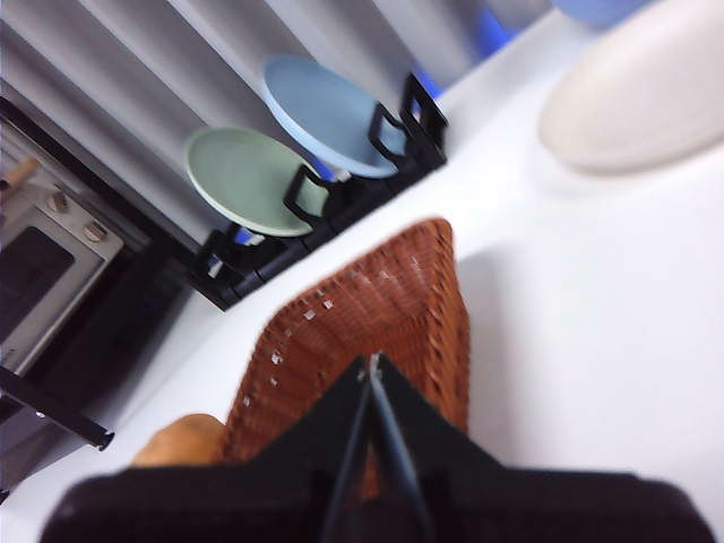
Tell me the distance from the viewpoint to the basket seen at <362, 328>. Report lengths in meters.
0.434 meters
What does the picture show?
A tilted wrist-camera view shows a gripper over a brown woven basket on a white surface, with plates in a black rack and a toy-like oven behind.
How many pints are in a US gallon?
There are 8 US pints in a US gallon.
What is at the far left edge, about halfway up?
It looks like a small oven with knobs and a dark window.
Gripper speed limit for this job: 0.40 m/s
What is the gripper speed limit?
0.40 m/s
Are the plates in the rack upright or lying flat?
They are standing upright in the rack.
